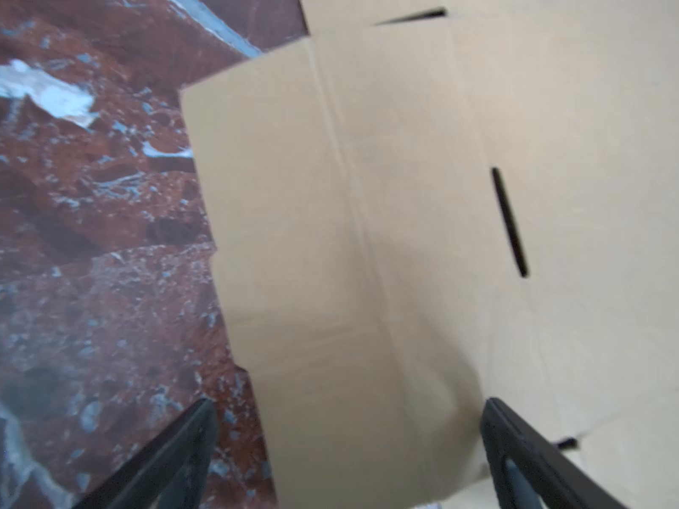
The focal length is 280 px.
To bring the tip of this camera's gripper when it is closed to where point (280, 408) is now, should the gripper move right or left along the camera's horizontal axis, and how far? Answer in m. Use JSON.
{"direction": "left", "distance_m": 0.023}

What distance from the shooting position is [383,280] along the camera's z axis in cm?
10.2

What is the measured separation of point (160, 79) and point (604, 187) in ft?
0.536

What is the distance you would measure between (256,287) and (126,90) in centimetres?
7.7

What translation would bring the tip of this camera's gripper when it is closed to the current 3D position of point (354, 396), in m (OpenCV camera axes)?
(0.002, -0.002, 0.006)

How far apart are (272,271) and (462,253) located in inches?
2.67

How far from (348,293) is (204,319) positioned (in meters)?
0.050

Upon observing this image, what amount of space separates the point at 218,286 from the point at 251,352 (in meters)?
0.024

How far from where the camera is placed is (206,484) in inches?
3.88

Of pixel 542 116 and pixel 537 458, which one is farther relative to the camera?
pixel 542 116

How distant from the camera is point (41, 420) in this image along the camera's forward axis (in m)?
0.093

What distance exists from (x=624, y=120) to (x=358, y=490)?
0.161 meters

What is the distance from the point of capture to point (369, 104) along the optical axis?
103 millimetres

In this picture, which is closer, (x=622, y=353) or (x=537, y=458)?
(x=537, y=458)

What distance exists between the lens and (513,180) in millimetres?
101

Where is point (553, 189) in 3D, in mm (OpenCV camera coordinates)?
(77, -22, 101)

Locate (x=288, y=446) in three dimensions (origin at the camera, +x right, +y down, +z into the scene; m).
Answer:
(-0.018, 0.063, 0.101)

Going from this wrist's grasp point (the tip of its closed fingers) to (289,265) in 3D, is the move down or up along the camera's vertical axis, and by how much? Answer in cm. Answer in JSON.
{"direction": "up", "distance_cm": 4.6}

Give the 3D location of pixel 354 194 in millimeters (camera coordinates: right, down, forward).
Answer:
(5, -20, 102)

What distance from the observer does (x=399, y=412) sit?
10.2 cm

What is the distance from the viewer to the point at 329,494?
3.98 inches

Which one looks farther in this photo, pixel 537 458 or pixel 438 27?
pixel 438 27

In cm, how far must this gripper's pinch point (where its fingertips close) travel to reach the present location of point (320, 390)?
1.2

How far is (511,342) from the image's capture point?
101 mm

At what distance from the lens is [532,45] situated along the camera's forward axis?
0.340ft
